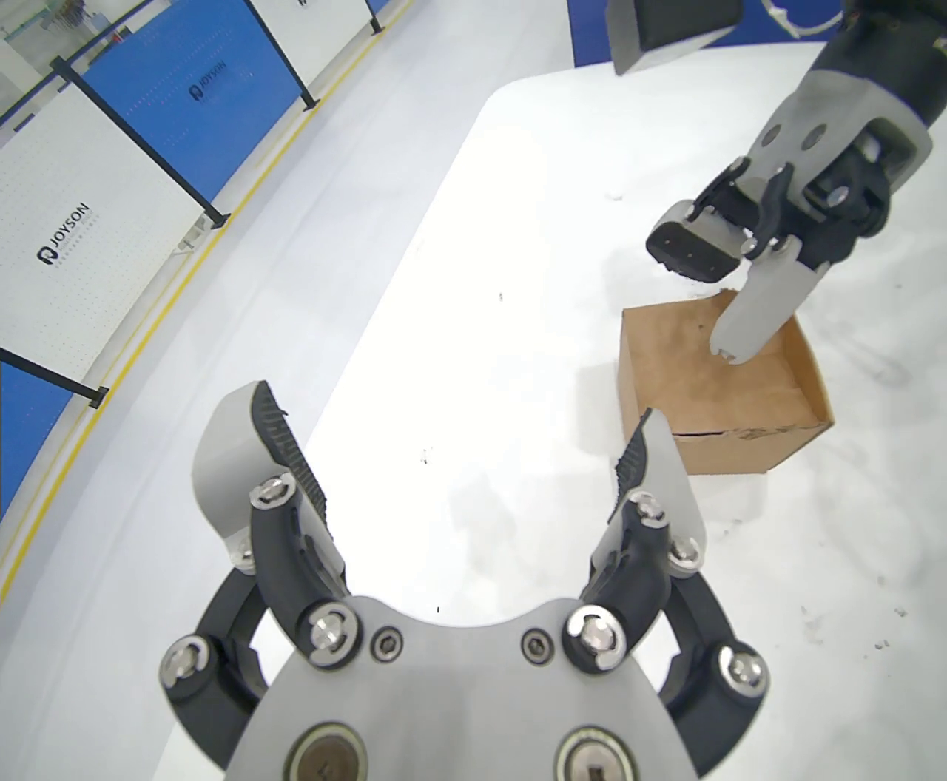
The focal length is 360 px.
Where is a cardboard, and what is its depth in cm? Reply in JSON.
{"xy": [741, 418], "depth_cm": 17.0}
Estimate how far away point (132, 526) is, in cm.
141.6
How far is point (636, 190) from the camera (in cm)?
35.3
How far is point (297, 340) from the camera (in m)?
1.541
